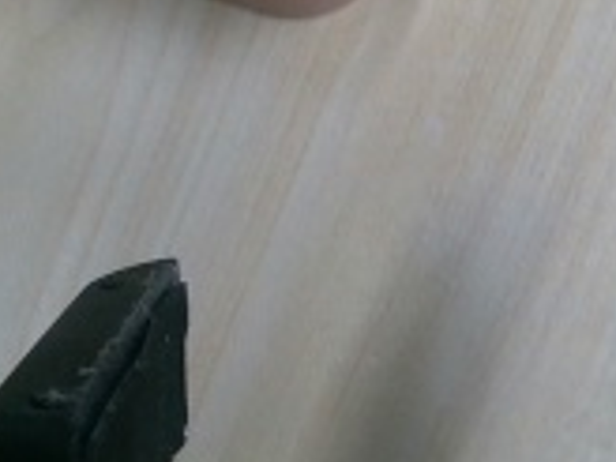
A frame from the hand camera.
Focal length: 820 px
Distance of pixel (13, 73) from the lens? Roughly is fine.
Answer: 17 centimeters
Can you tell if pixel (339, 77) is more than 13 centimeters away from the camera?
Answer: yes
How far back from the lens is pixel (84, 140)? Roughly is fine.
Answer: 17 centimeters
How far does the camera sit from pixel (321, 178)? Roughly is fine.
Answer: 16 centimeters
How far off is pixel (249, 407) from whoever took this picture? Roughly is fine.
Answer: 16 centimeters
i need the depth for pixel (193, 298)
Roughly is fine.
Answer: 16 centimeters
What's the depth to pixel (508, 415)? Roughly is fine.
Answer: 16 centimeters
